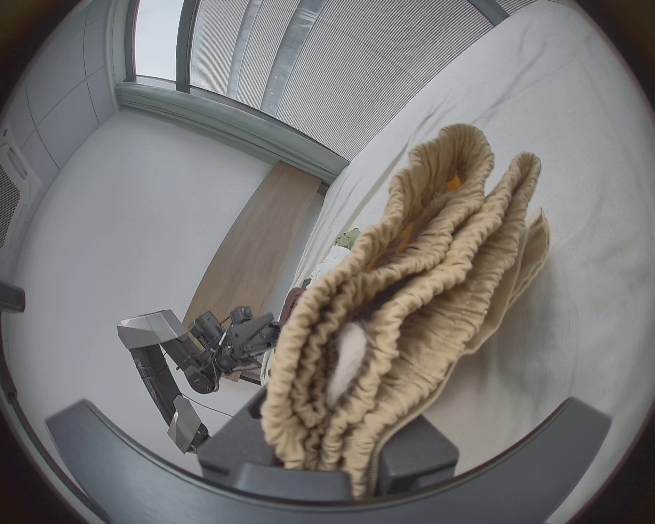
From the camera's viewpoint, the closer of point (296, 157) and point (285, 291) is point (285, 291).
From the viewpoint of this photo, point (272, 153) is 47 inches away.
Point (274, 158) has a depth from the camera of 49 inches.
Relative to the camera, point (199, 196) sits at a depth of 39 inches.
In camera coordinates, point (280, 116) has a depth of 41 inches.
